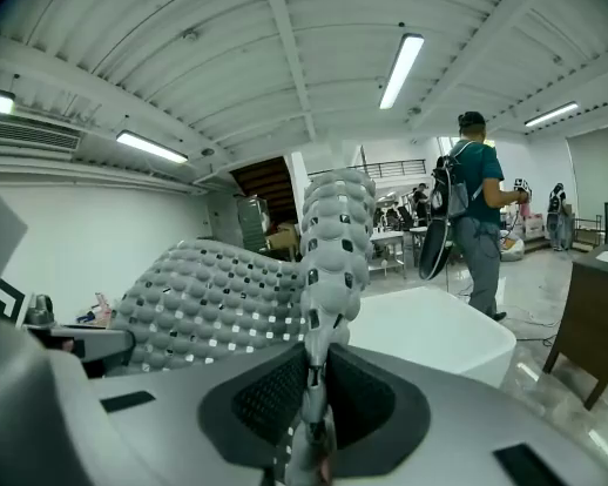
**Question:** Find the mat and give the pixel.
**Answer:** (x=218, y=290)

